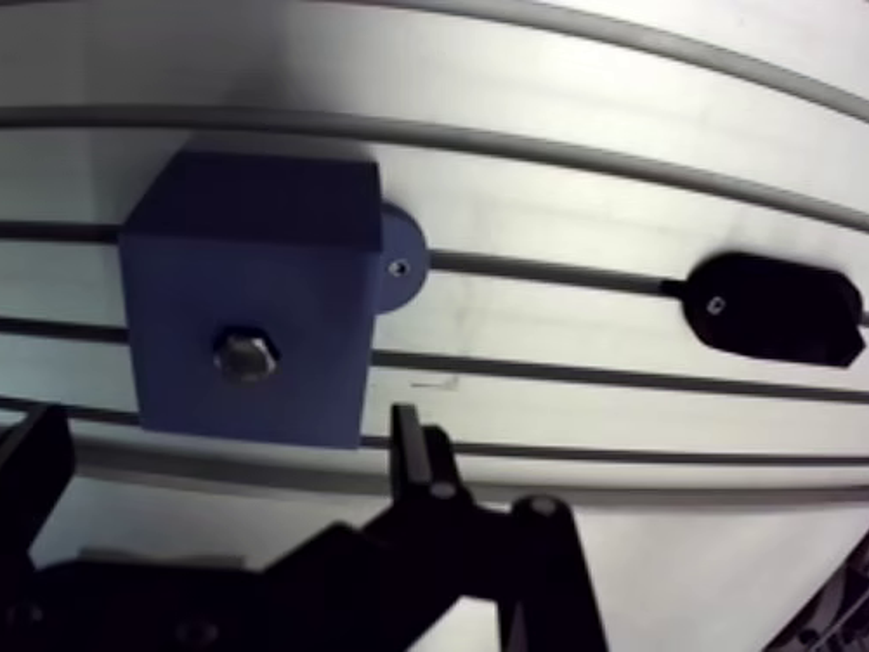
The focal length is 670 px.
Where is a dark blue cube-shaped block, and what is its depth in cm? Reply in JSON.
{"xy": [252, 228], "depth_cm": 18.4}
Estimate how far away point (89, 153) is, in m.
0.232
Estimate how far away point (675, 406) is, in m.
0.298
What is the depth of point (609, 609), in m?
0.385
